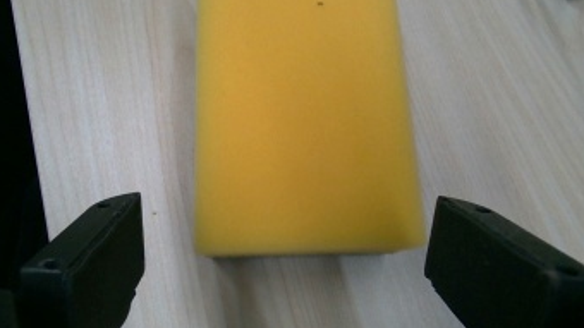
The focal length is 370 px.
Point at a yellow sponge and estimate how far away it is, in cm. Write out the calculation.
Pixel: (308, 179)
Endpoints: (198, 117), (407, 117)
Size in the image = 407 - 198 = 209 px
Real size: about 6.7 cm
Depth = focal length * real size / size in the image = 370 * 6.7 / 209 = 11.9 cm
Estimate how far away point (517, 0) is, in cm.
16.5
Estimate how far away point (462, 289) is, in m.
0.073
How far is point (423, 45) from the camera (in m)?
0.161
